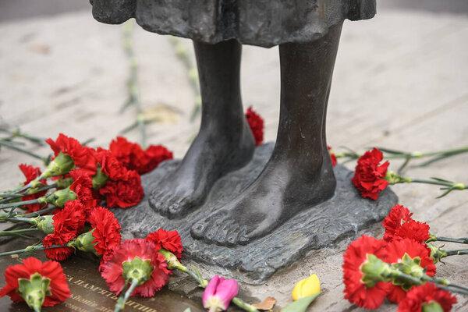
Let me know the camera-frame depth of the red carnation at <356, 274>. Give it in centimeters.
87.0 centimeters

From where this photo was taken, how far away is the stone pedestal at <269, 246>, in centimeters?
98.0 centimeters

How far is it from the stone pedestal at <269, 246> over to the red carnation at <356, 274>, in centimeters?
13.4 centimeters

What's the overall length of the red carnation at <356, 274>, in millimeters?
66 millimeters

